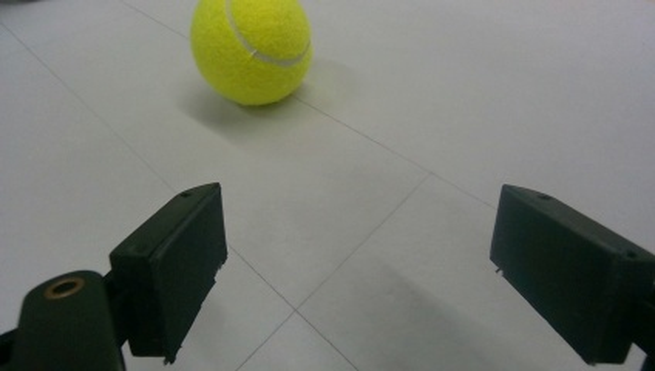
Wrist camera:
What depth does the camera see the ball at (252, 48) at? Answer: 6 inches.
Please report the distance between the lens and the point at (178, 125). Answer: 8 inches.
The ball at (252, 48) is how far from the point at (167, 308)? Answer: 5 inches.
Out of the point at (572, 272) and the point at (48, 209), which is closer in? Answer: The point at (572, 272).
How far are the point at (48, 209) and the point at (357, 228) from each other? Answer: 6 inches.
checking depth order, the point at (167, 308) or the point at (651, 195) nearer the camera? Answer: The point at (167, 308).
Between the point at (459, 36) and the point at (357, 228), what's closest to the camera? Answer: The point at (357, 228).
